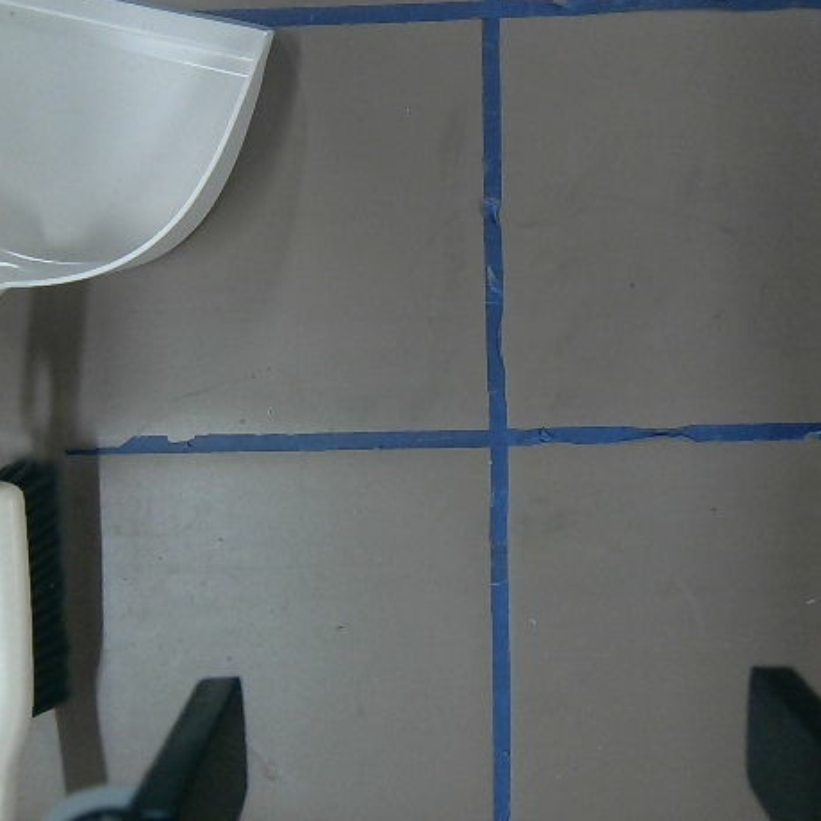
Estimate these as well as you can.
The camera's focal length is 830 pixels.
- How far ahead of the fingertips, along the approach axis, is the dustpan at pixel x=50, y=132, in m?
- approx. 0.324 m
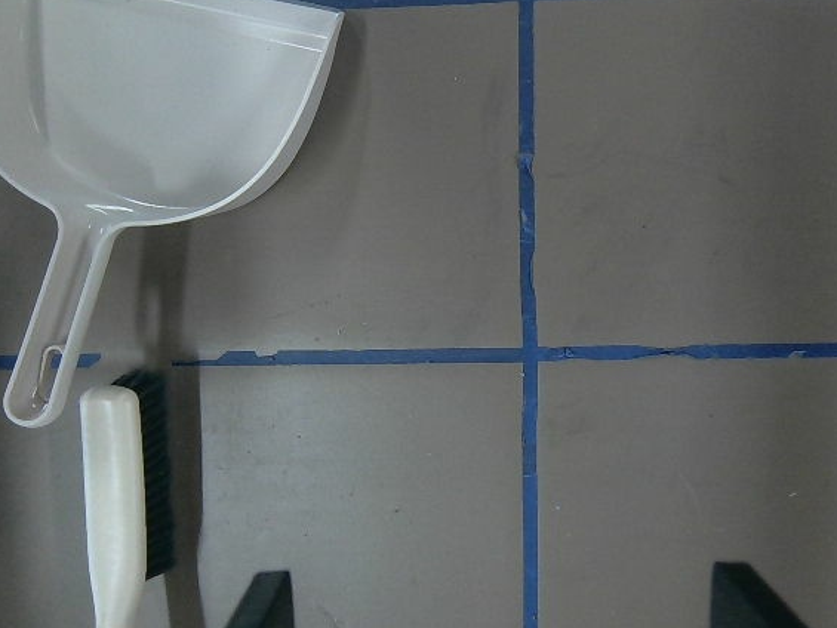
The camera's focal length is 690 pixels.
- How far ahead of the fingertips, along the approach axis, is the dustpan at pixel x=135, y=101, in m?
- approx. 0.327 m
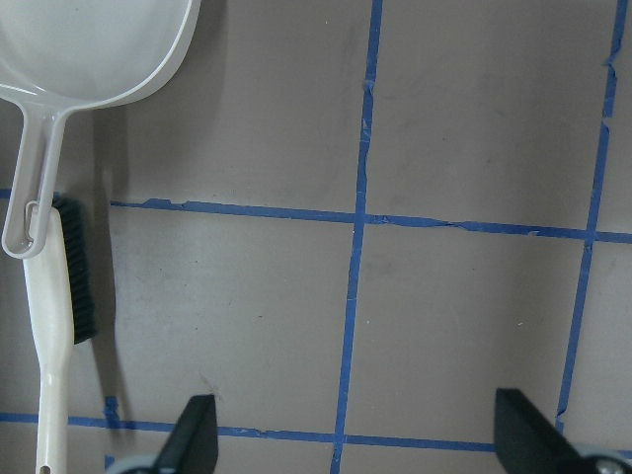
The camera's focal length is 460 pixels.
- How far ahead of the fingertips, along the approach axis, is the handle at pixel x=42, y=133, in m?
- approx. 0.234 m
